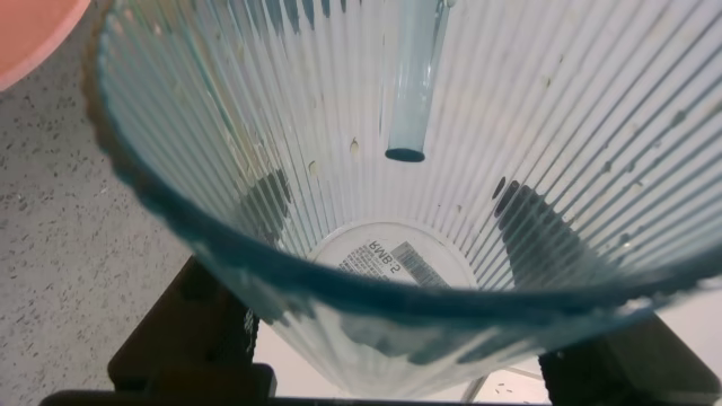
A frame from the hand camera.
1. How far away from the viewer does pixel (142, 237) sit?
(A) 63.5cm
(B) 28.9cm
B
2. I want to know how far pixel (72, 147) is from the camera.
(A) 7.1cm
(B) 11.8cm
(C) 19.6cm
C
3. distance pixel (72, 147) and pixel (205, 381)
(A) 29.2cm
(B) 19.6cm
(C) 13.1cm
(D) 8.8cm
B
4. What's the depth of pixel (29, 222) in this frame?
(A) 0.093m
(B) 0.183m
B
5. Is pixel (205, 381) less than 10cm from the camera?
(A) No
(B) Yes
B
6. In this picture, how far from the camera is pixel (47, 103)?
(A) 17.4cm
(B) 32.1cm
A
